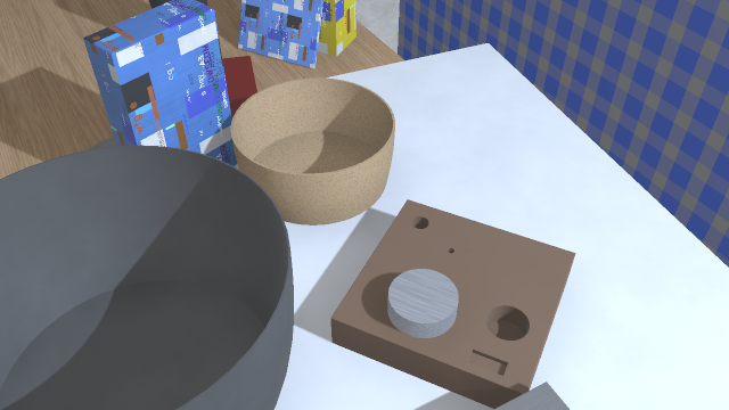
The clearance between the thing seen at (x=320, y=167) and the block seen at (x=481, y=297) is 3.4 centimetres.
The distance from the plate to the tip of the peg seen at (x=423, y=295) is 1.7 centimetres.
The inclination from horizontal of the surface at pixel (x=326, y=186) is 88°.
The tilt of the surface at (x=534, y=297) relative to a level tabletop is 0°.
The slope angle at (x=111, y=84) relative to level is 90°.
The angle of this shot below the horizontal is 43°.
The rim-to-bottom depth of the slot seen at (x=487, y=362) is 0.4 centimetres.
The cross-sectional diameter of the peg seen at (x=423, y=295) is 4.9 centimetres.
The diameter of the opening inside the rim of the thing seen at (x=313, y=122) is 14.1 centimetres.
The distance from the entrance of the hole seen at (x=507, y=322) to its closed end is 1.8 centimetres.
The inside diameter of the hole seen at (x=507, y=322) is 3.1 centimetres.
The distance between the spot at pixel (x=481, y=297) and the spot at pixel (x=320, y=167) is 22.2 centimetres.
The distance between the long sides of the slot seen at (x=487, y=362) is 1.1 centimetres.
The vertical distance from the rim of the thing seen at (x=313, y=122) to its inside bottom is 5.9 centimetres.
